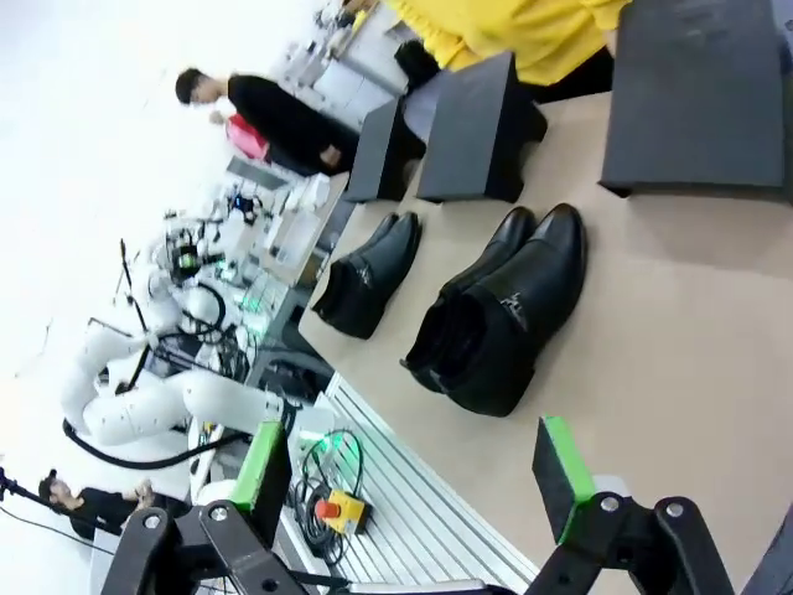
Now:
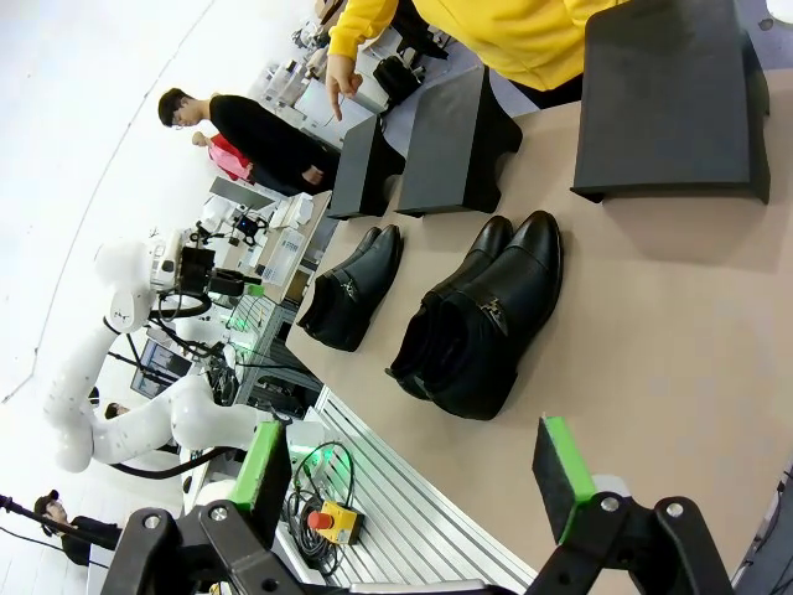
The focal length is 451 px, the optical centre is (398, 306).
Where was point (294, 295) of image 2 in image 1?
[308, 279]
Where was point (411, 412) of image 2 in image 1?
[425, 404]
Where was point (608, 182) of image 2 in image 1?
[638, 178]
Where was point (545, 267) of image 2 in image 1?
[568, 261]
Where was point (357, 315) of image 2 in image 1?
[372, 302]
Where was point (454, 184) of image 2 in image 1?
[475, 171]
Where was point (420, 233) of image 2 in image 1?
[439, 221]
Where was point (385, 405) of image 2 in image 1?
[398, 396]
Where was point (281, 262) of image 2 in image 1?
[296, 244]
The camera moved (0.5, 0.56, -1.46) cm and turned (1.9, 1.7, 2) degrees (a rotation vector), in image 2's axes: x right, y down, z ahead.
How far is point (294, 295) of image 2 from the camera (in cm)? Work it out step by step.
Match in image 1: (308, 279)
Lens distortion: small
Corrected for the turn = (308, 279) rotated by (-1.9, -1.7, -2) degrees = (293, 297)
Shift in y = 297 - 295 = 2 px, too small to triangulate
Estimated depth ≈ 212.9 cm
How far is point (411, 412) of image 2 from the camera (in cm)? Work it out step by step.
Match in image 1: (425, 404)
Lens distortion: small
Corrected for the turn = (425, 404) rotated by (-1.9, -1.7, -2) degrees = (415, 419)
Shift in y = 419 - 412 = 7 px, too small to triangulate
Estimated depth ≈ 65.1 cm
